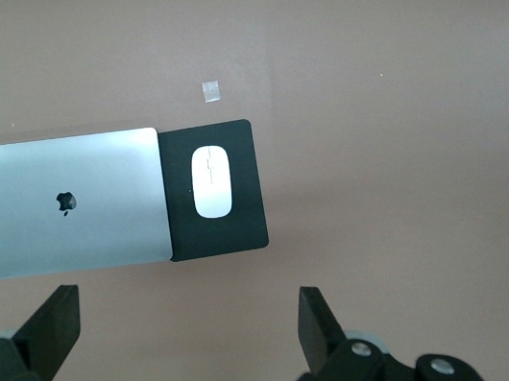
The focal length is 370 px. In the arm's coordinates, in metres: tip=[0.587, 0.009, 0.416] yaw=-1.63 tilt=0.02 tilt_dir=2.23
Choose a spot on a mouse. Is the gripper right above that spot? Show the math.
Mouse: at (211, 178)
Where the gripper would land: (210, 167)
Gap right in the picture ≈ 0.001 m
Gap up in the picture ≈ -0.017 m
Picture right, in the arm's axes = (cos(yaw), sin(yaw)) = (cos(-1.63), sin(-1.63)) = (-0.059, -0.998)
Picture up, in the arm's axes = (-sin(yaw), cos(yaw)) = (0.998, -0.059)
Move = gap right × picture right + gap up × picture up = 0.001 × (-0.059, -0.998) + (-0.017) × (0.998, -0.059) = (-0.017, 0.000) m
Target = tip + move = (0.587, 0.009) + (-0.017, 0.000) = (0.570, 0.009) m
Length of the move = √((-0.017)² + 0.000²) = 0.017 m
Lined up (within 0.02 m)? 0.017 < 0.02, so yes
